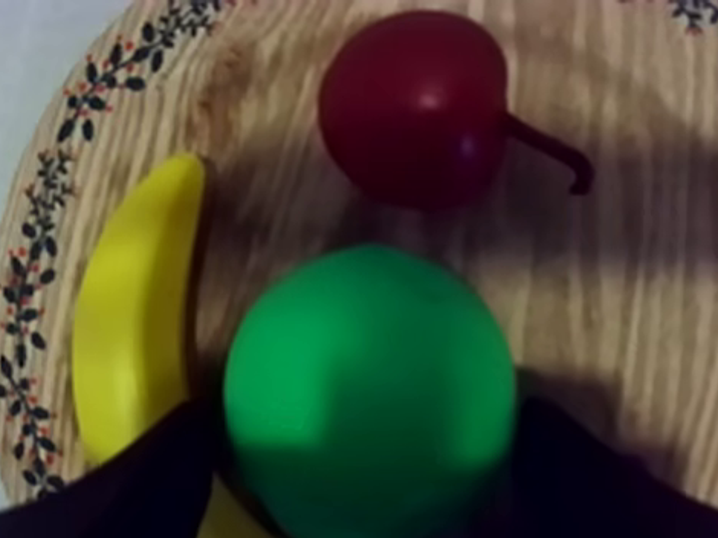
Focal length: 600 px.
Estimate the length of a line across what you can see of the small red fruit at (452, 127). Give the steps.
Real span ≈ 4.1 cm
Endpoints: (367, 194), (506, 86)
Apparent span = sqrt((506 - 367)^2 + (194 - 86)^2) = 176 px
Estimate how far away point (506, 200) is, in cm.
15.9
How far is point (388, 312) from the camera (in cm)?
11.9
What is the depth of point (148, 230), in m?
0.156
